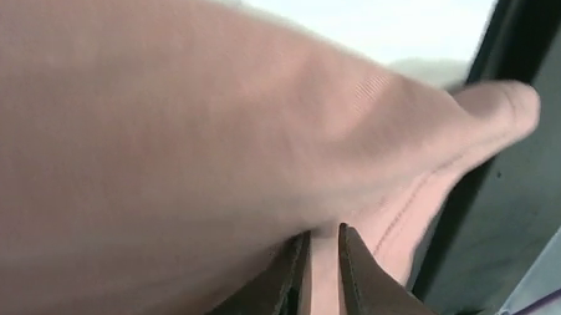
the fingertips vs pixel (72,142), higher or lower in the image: Lower.
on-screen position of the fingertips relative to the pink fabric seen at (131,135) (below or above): Below.
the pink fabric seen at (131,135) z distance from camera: 9 cm.
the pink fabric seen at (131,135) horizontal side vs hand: Left.
